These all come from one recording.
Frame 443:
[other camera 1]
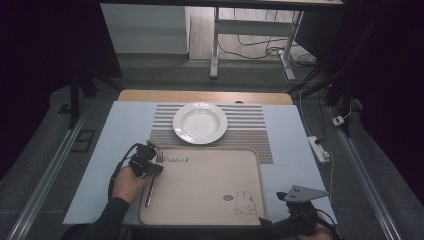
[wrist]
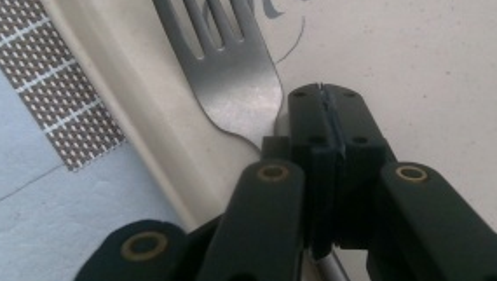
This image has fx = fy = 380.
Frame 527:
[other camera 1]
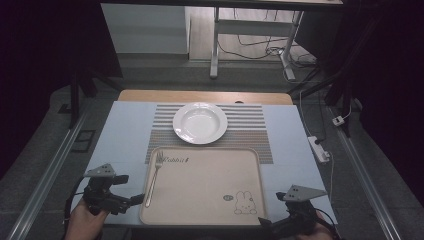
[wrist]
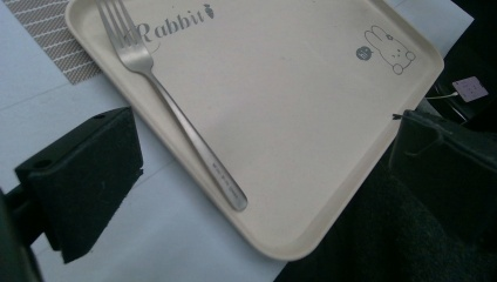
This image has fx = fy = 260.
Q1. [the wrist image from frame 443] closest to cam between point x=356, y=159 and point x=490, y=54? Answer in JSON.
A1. {"result": "point x=356, y=159"}

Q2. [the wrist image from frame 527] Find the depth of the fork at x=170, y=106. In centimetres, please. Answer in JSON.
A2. {"result_cm": 19.6}

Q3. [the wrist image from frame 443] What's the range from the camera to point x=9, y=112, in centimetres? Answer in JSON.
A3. {"result_cm": 10.7}

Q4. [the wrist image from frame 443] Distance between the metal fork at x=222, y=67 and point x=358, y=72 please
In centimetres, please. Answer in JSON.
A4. {"result_cm": 4.0}

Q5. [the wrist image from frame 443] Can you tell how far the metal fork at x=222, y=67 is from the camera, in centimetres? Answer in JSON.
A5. {"result_cm": 10.7}

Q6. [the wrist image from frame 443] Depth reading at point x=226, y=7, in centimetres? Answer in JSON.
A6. {"result_cm": 11.0}

